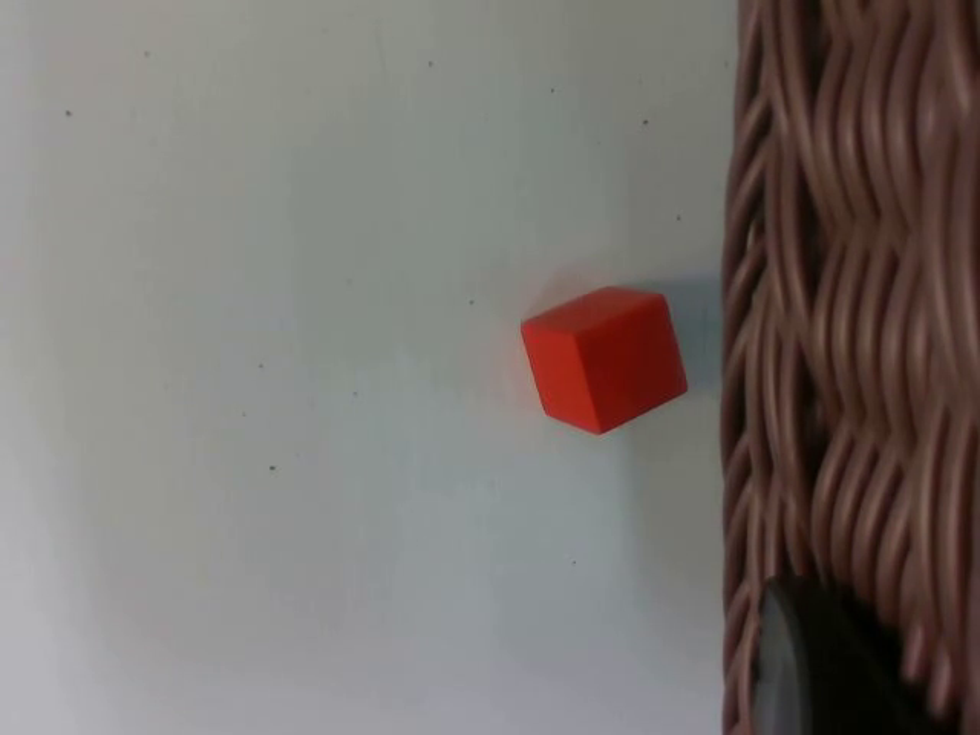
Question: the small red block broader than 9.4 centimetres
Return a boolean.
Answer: False

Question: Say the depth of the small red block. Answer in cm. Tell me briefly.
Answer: 23.6 centimetres from the camera.

